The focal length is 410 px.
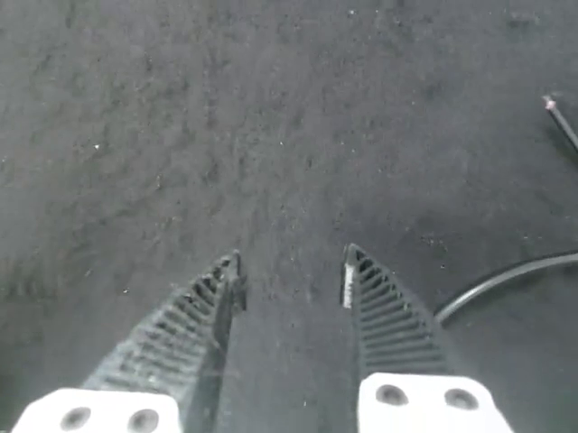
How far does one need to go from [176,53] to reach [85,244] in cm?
9.5

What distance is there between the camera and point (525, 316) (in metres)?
0.171

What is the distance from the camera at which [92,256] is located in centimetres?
18.3

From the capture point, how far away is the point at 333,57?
18.2cm

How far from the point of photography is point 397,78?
18.0 centimetres

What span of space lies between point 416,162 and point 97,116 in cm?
14.3

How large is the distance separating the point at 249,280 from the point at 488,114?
0.126 m

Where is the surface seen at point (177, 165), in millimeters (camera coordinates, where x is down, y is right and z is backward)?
(-20, -48, -183)

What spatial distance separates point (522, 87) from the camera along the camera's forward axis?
17.8cm

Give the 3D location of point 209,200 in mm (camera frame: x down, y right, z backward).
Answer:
(-5, -33, -181)

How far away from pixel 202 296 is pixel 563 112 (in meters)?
0.170

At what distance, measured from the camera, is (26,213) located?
0.608 feet

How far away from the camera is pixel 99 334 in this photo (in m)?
0.181

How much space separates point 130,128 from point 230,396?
126 mm

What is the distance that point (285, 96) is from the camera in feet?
0.598

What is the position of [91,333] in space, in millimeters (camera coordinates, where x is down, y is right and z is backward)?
(54, -85, -181)

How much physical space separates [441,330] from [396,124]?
106 millimetres

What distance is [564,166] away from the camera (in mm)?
175
